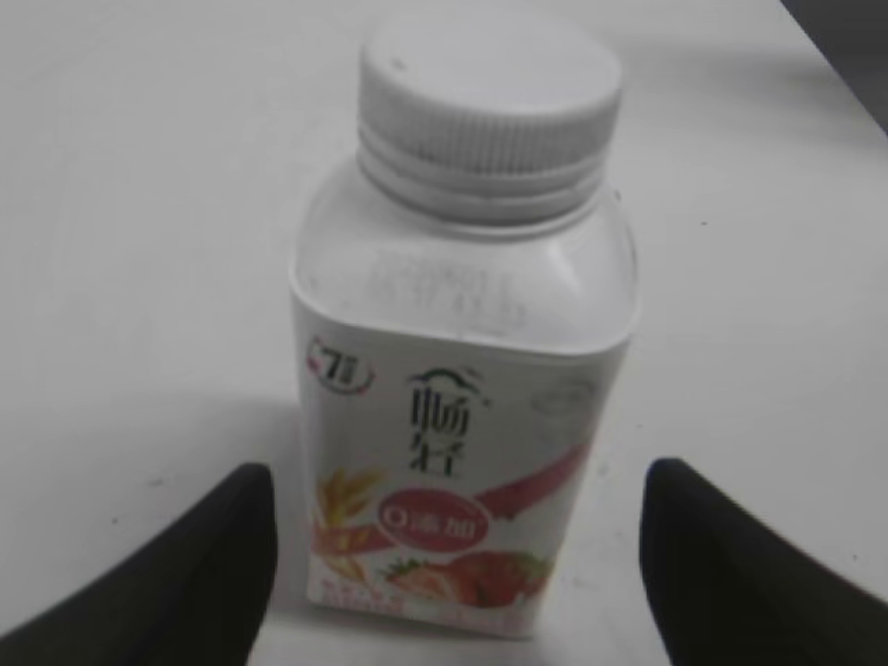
What's the straight-line gap from fingertip to the small white squarish plastic bottle at (464,416)?

2.1 centimeters.

